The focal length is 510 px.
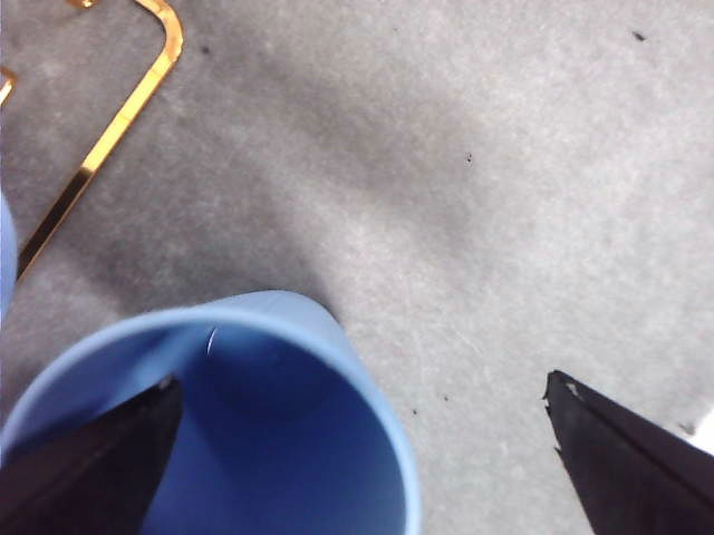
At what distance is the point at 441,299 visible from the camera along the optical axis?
0.677ft

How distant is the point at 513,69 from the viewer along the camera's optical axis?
19.7cm

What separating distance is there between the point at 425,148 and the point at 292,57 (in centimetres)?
6.1

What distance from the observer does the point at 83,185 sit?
0.20 metres

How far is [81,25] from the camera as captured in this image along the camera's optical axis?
0.19 metres

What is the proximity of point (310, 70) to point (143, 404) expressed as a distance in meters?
0.14

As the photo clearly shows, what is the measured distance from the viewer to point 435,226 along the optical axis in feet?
0.67

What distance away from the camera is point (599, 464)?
0.321 ft

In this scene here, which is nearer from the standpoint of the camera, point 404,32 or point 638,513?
point 638,513

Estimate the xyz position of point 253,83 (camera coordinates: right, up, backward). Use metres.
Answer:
(-0.043, 0.071, -0.194)

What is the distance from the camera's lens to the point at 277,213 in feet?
0.66

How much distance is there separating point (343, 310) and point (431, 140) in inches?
2.99

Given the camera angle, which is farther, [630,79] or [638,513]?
[630,79]

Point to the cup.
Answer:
[291, 447]

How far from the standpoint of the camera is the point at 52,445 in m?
0.09

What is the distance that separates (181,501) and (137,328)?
61mm

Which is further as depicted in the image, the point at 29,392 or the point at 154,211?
the point at 154,211

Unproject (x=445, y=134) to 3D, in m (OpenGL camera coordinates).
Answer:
(0.031, 0.052, -0.199)
